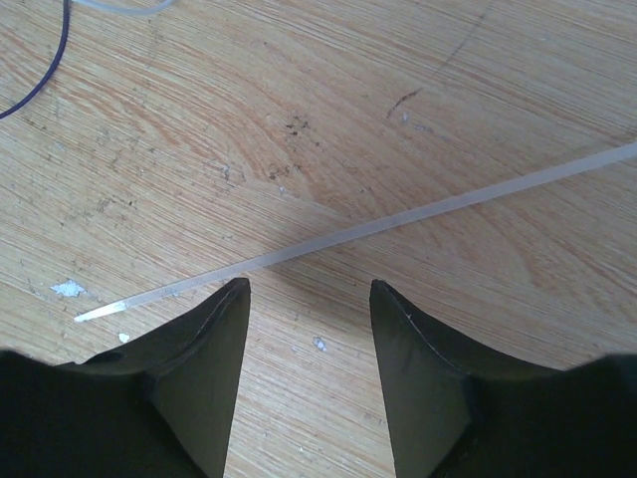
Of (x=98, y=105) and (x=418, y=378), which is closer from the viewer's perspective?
(x=418, y=378)

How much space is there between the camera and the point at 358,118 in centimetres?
15.5

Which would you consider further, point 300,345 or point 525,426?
point 300,345

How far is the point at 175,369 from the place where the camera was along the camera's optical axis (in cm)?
7.0

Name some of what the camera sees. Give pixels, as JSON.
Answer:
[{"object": "thin white plastic zip-tie strip", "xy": [399, 221]}]

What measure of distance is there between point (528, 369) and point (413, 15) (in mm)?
134

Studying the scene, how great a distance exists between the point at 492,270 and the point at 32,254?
0.207m

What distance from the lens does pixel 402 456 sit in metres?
0.098

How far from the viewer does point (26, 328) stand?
188 mm

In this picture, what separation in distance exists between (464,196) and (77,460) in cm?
14.3

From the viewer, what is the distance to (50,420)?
4.3 centimetres

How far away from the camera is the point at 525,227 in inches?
5.92

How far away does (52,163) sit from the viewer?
0.176 m

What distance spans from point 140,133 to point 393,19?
0.376 feet

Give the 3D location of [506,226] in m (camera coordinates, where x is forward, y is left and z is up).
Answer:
(0.151, -0.072, 0.006)

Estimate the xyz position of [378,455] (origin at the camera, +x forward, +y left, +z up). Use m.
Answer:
(0.170, -0.025, -0.094)

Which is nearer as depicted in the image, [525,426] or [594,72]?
[525,426]

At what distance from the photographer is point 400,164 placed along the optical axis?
0.155 metres
